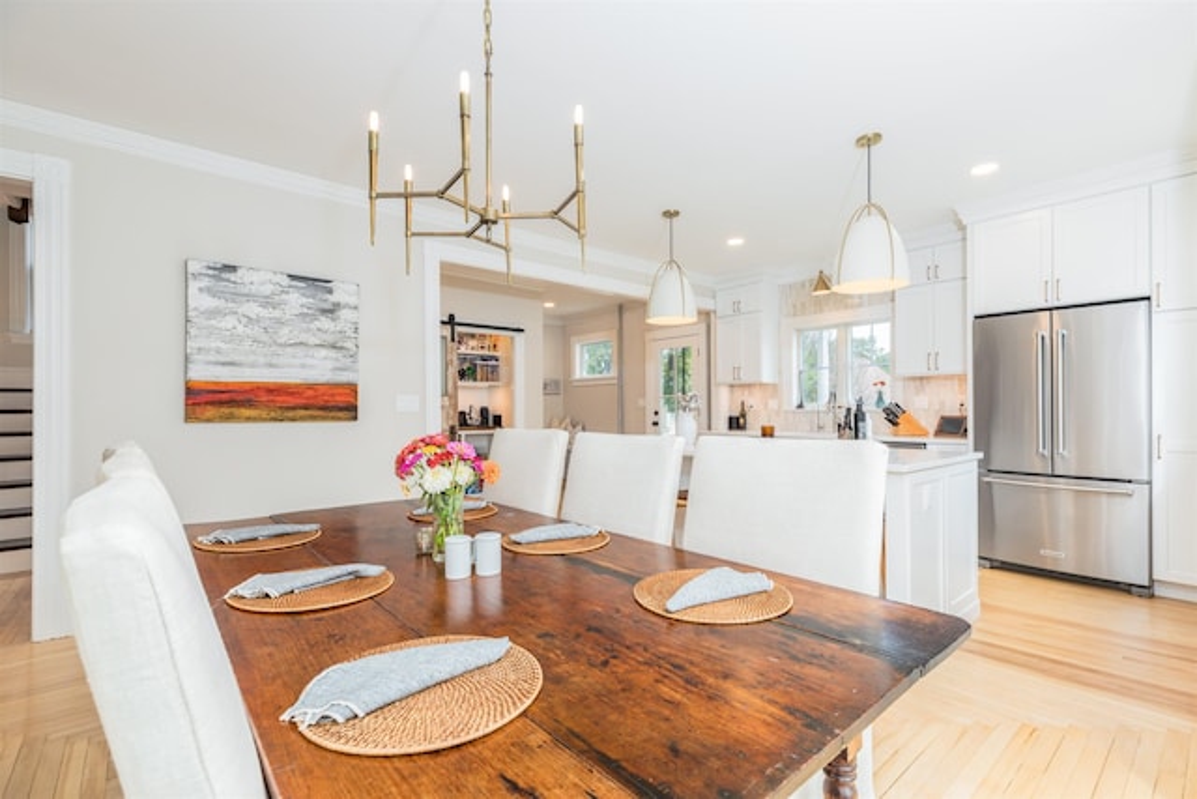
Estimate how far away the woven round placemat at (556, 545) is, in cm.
160.4
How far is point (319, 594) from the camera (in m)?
1.179
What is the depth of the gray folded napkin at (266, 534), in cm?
174.0
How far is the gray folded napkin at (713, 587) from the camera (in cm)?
117.1
